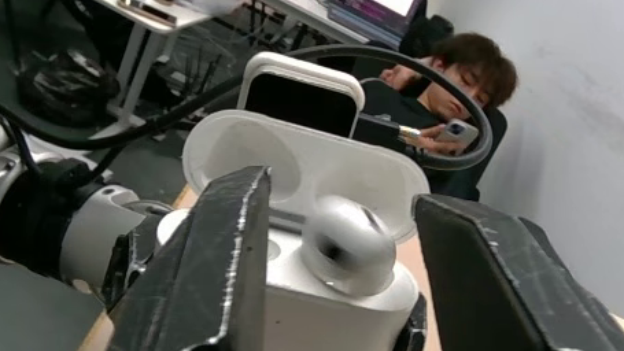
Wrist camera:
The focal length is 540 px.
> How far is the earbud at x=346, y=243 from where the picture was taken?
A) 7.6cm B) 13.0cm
B)
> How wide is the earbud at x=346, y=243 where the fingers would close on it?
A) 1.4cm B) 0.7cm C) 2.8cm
C)
